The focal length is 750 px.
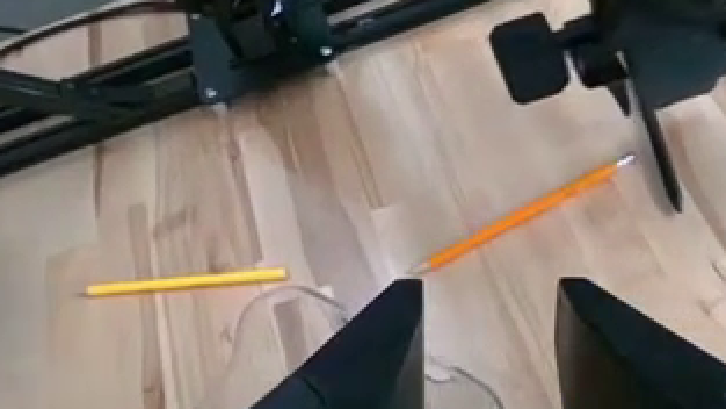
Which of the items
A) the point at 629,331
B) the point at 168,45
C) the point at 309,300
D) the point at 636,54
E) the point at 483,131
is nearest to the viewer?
the point at 629,331

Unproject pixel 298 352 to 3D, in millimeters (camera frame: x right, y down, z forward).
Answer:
(-44, 103, 540)

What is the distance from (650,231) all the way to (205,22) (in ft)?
1.435

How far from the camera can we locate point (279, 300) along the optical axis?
1.858ft

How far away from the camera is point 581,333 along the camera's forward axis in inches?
3.54

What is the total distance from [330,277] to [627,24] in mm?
277

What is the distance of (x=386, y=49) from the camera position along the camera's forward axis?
2.229 ft

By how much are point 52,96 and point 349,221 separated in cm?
27.6

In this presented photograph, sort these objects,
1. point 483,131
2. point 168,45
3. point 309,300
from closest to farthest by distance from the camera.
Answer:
1. point 309,300
2. point 483,131
3. point 168,45

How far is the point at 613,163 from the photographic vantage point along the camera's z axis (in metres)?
0.559

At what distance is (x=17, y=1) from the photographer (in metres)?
2.266

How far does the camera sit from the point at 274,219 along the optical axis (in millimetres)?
607

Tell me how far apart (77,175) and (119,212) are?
0.221ft

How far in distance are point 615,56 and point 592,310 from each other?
0.401 meters

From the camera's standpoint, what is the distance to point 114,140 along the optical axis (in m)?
0.698

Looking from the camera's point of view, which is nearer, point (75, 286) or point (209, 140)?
point (75, 286)

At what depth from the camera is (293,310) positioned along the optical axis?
559 mm

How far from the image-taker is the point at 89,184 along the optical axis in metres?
0.675

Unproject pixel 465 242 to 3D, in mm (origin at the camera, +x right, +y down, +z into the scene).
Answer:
(76, 28, 552)

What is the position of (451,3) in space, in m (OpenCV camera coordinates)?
(0.082, -0.184, 0.679)

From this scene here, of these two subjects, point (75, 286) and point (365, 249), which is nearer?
point (365, 249)

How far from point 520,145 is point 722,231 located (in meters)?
0.164

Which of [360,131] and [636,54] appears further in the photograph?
[360,131]
